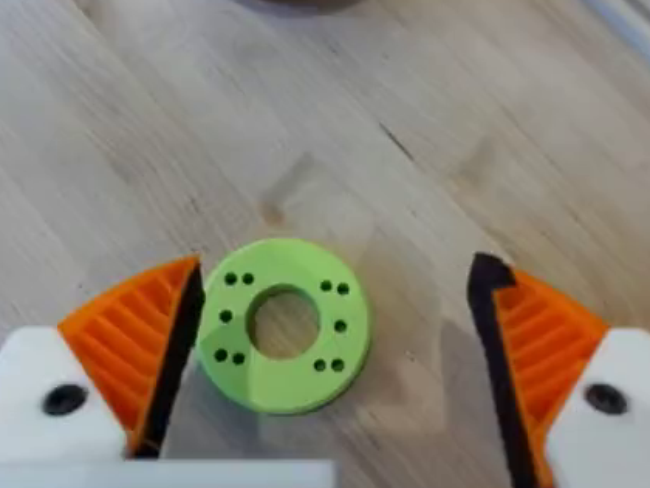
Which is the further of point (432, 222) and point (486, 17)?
point (486, 17)

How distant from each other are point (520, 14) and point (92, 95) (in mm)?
271

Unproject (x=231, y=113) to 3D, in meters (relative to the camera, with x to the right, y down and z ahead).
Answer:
(-0.055, -0.077, 0.334)

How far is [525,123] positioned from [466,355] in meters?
0.146

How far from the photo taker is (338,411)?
0.290m

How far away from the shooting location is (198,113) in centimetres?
33.3

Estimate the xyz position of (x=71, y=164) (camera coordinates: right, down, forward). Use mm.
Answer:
(-143, -45, 320)

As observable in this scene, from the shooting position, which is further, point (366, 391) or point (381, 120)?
point (381, 120)

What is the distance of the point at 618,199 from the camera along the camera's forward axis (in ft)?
1.090

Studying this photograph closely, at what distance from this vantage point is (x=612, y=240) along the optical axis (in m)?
0.325

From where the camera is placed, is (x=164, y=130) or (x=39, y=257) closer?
(x=39, y=257)

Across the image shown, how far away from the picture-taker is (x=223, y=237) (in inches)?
12.32

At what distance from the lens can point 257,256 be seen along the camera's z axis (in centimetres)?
29.2

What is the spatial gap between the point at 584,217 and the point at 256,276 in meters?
0.192

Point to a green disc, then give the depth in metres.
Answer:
(283,326), 0.298 metres

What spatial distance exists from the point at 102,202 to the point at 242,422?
0.468ft

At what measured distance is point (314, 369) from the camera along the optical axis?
27.6 cm

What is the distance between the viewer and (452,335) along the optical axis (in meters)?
0.304
